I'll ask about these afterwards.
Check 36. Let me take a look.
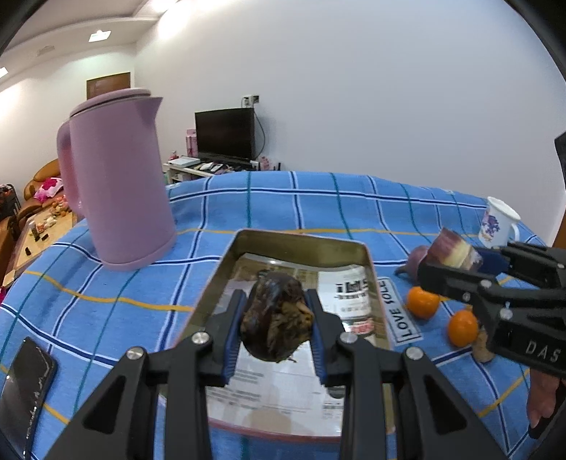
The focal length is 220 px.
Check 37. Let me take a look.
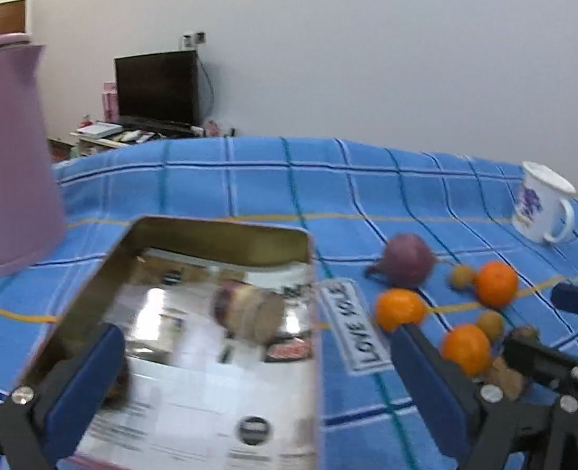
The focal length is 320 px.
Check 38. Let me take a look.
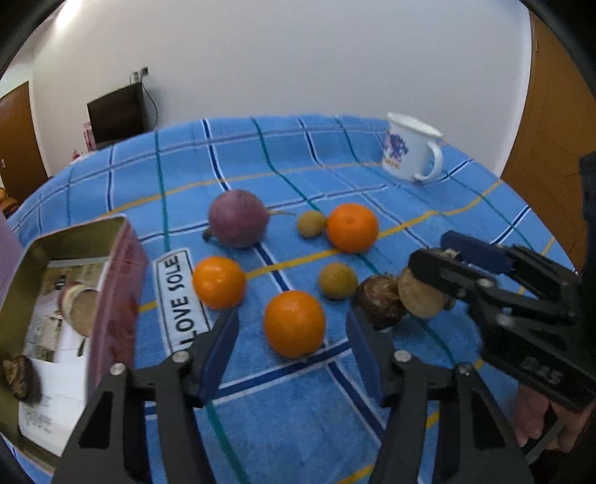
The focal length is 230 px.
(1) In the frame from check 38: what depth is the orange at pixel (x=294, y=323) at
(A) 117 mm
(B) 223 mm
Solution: A
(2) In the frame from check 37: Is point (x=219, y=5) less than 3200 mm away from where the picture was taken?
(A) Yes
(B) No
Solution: A
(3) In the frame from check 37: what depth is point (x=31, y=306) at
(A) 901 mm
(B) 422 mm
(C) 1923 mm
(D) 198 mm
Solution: D
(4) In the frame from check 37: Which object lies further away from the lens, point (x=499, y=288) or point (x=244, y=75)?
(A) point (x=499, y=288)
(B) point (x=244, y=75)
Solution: B
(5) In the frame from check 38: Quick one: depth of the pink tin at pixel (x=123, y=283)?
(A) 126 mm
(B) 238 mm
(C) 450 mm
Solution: A
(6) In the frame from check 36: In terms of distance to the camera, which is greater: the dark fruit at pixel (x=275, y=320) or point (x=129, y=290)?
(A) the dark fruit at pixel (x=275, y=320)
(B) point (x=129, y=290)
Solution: B
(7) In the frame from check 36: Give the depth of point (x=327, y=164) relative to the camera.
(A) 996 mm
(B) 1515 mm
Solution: B
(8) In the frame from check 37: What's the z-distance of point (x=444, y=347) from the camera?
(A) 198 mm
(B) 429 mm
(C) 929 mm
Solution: A
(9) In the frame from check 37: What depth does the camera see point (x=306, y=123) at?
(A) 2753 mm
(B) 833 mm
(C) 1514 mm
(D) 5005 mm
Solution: C
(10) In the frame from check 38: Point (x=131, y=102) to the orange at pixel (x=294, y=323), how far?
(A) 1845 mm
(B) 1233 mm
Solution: A
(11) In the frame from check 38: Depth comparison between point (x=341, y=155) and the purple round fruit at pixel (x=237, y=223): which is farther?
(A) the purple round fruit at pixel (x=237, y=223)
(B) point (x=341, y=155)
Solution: B
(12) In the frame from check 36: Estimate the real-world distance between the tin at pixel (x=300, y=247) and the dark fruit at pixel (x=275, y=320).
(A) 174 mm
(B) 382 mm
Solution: A
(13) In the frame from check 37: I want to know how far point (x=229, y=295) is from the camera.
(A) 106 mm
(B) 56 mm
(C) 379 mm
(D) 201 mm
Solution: D
